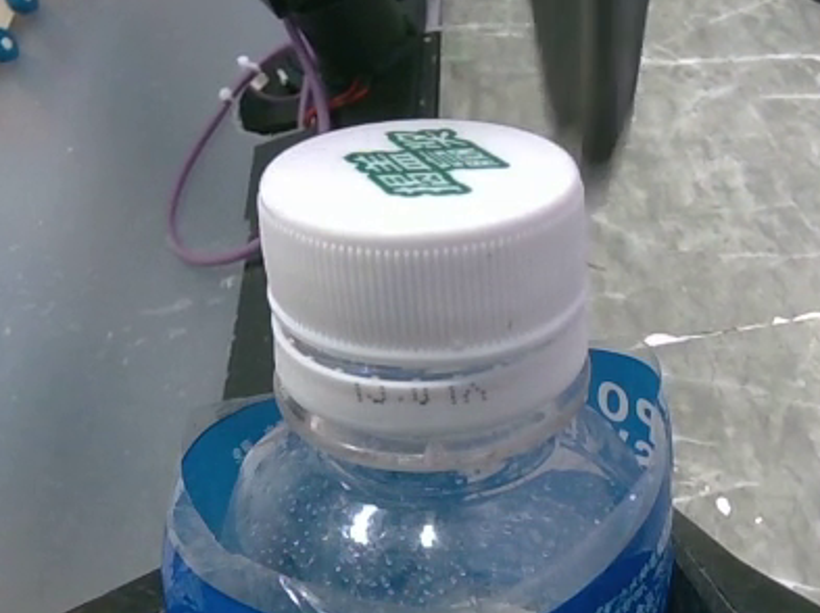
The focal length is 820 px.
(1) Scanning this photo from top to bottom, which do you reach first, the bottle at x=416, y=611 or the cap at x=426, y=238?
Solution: the cap
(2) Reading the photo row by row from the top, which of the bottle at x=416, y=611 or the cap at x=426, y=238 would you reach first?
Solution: the cap
